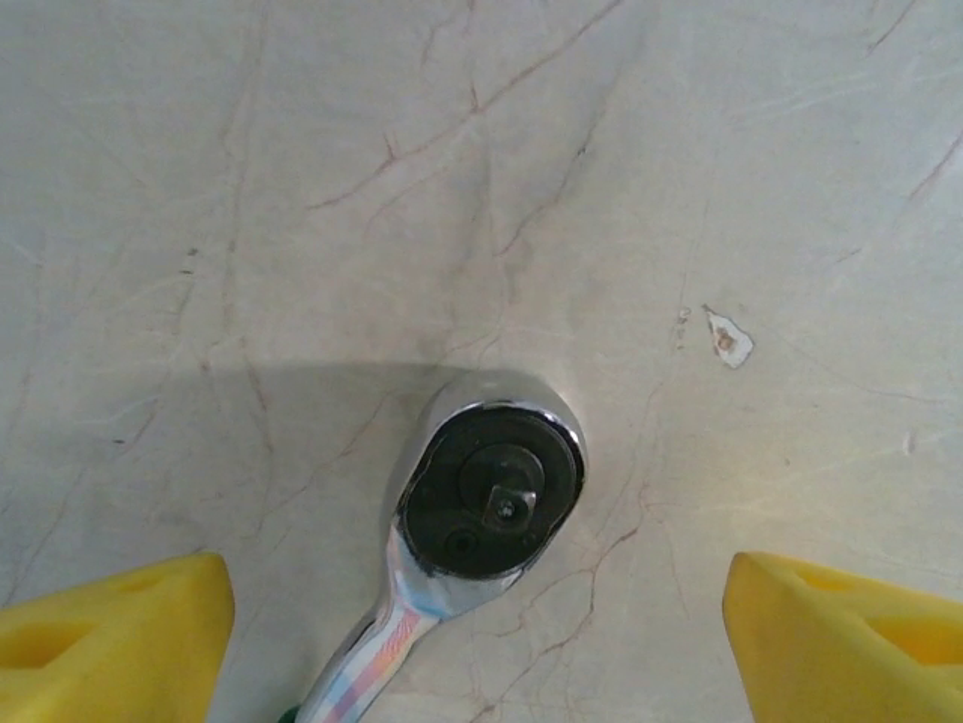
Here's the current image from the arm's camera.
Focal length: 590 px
(1) Work out how the tool tip must move in its own frame to touch the chrome-headed ratchet wrench @ (x=489, y=505). No need to be exact.
Solution: 2 mm to the right / 16 mm up / 0 mm forward
